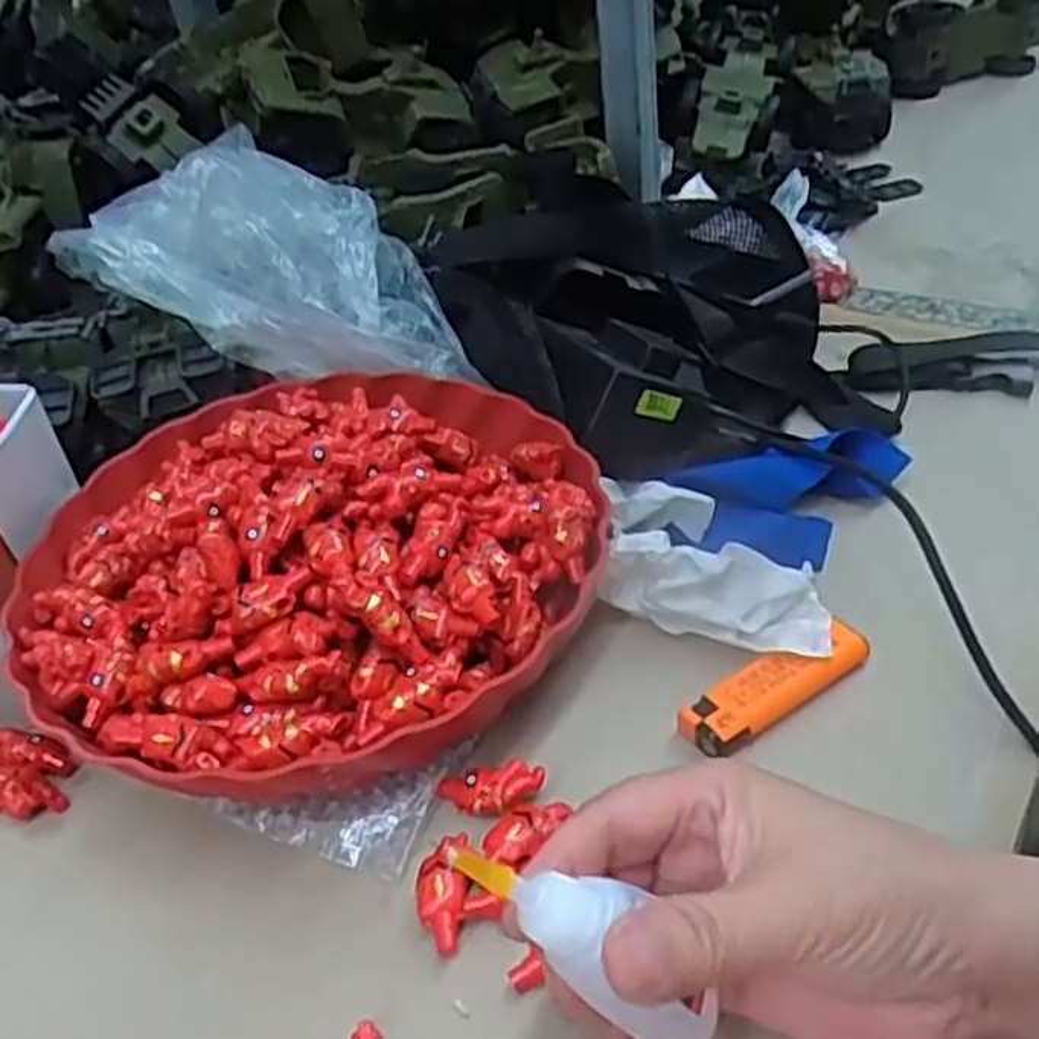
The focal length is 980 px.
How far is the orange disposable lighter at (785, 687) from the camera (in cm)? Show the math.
Edge pixels: (688, 740), (856, 630)
Actual size: about 7.8 cm
Apparent size = sqrt((856 - 688)^2 + (740 - 630)^2) = 201 px
Depth = focal length * actual size / apparent size = 980 * 7.8 / 201 = 38.0 cm
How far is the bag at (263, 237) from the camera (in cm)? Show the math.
Edge pixels: (127, 192), (480, 378)
Actual size: about 21.1 cm
Apparent size = sqrt((480 - 127)^2 + (378 - 192)^2) = 399 px
Depth = focal length * actual size / apparent size = 980 * 21.1 / 399 = 51.8 cm
